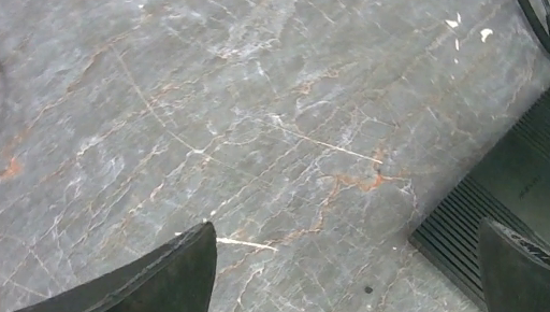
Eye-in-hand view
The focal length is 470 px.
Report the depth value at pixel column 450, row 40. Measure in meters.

0.320 m.

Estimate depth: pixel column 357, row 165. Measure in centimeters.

30.7 cm.

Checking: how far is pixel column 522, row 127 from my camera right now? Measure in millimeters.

264 mm.

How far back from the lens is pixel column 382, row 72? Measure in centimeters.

32.3 cm.

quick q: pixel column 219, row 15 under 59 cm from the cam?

Yes.

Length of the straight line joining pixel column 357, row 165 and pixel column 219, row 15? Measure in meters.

0.157 m.

